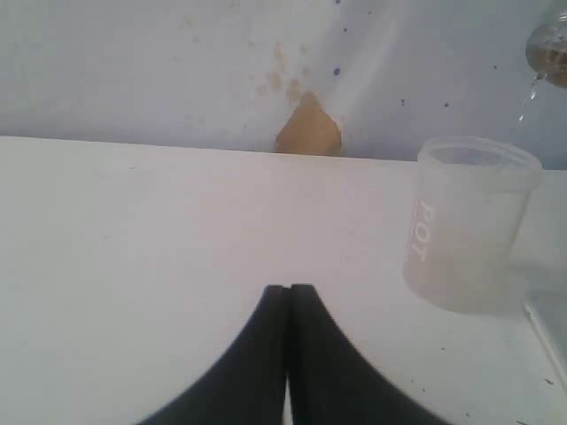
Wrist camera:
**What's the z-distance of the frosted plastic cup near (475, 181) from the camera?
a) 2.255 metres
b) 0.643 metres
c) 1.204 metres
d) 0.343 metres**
d

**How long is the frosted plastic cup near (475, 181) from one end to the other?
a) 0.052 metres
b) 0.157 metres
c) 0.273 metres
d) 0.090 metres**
b

